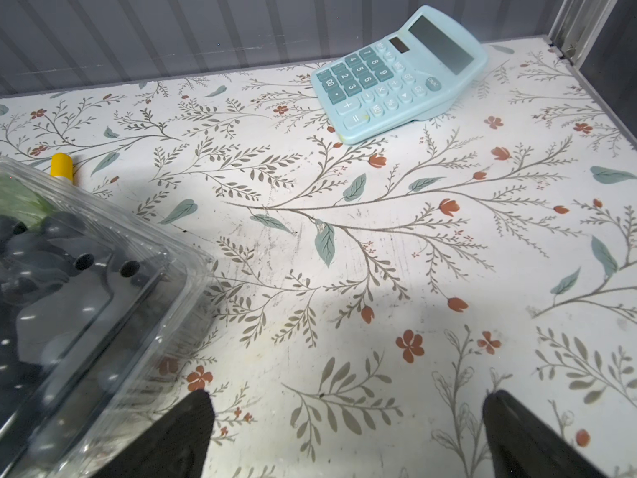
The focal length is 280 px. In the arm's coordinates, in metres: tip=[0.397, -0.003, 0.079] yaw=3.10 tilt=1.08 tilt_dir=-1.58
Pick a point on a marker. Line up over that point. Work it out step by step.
Marker: pixel (61, 165)
Where the gripper would land: (360, 427)
Error right in the picture ~ -0.274 m
Error up in the picture ~ 0.192 m
Picture right, in the arm's axes = (cos(yaw), sin(yaw)) = (cos(3.10), sin(3.10)) = (-0.999, 0.042)
Picture up, in the arm's axes = (-sin(yaw), cos(yaw)) = (-0.042, -0.999)
Move = error right * picture right + error up * picture up = -0.274 * (-0.999, 0.042) + 0.192 * (-0.042, -0.999) = (0.266, -0.203) m
New position = tip + move = (0.397, -0.003) + (0.266, -0.203) = (0.663, -0.206) m
Distance to move = sqrt(0.266**2 + (-0.203)**2) = 0.335 m
Already lined up (within 0.02 m)? 0.335 >= 0.02, so no
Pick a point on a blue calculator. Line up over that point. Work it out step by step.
Blue calculator: pixel (396, 73)
Where the gripper would land: (360, 427)
Error right in the picture ~ 0.041 m
Error up in the picture ~ 0.283 m
Picture right, in the arm's axes = (cos(yaw), sin(yaw)) = (cos(3.10), sin(3.10)) = (-0.999, 0.042)
Picture up, in the arm's axes = (-sin(yaw), cos(yaw)) = (-0.042, -0.999)
Move = error right * picture right + error up * picture up = 0.041 * (-0.999, 0.042) + 0.283 * (-0.042, -0.999) = (-0.053, -0.281) m
New position = tip + move = (0.397, -0.003) + (-0.053, -0.281) = (0.344, -0.284) m
Distance to move = sqrt((-0.053)**2 + (-0.281)**2) = 0.286 m
Already lined up (within 0.02 m)? 0.286 >= 0.02, so no
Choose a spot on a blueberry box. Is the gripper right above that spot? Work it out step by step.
Blueberry box: pixel (49, 304)
Where the gripper would land: (360, 427)
Error right in the picture ~ -0.136 m
Error up in the picture ~ 0.038 m
Picture right, in the arm's axes = (cos(yaw), sin(yaw)) = (cos(3.10), sin(3.10)) = (-0.999, 0.042)
Picture up, in the arm's axes = (-sin(yaw), cos(yaw)) = (-0.042, -0.999)
Move = error right * picture right + error up * picture up = -0.136 * (-0.999, 0.042) + 0.038 * (-0.042, -0.999) = (0.134, -0.044) m
New position = tip + move = (0.397, -0.003) + (0.134, -0.044) = (0.531, -0.047) m
Distance to move = sqrt(0.134**2 + (-0.044)**2) = 0.141 m
Lined up (within 0.02 m)? 0.141 >= 0.02, so no
